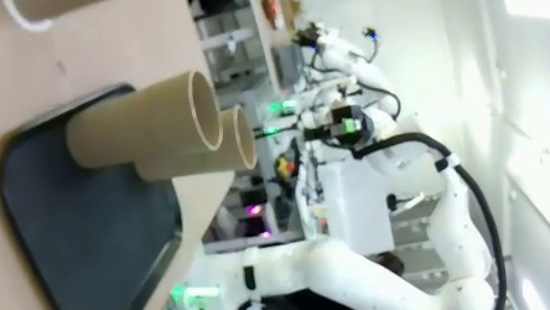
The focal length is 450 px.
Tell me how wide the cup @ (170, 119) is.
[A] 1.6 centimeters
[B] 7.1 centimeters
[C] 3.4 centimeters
[B]

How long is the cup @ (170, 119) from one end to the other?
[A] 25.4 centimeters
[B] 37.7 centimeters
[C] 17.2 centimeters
[C]

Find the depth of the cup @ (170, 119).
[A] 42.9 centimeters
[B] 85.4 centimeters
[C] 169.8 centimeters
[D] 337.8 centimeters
[A]

